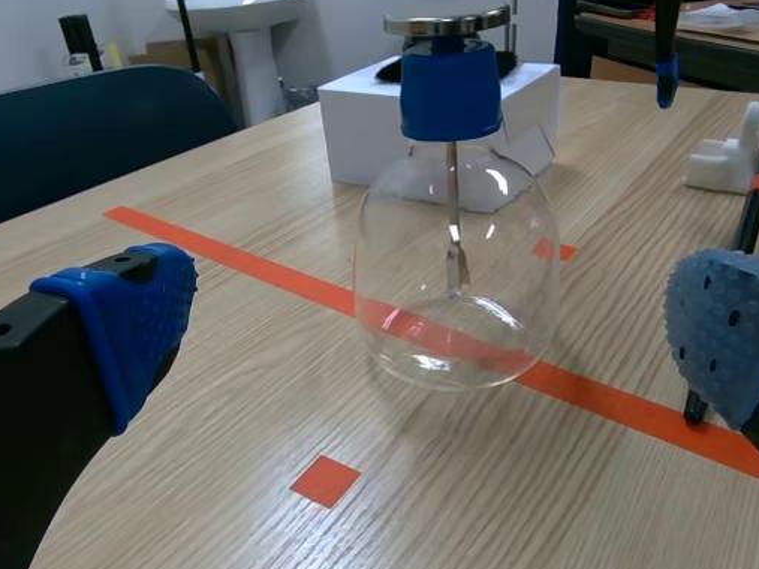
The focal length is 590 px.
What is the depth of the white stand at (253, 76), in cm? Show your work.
Physical span ≈ 16.0 cm
Edges: (238, 79), (277, 72)
Apparent span = √((277 − 238)² + (79 − 72)²) = 40 px
Distance = focal length × physical span / apparent span = 590 × 16.0 / 40 = 236.0 cm
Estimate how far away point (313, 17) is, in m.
2.460
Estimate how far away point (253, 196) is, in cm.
47.9
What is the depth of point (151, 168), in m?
0.563
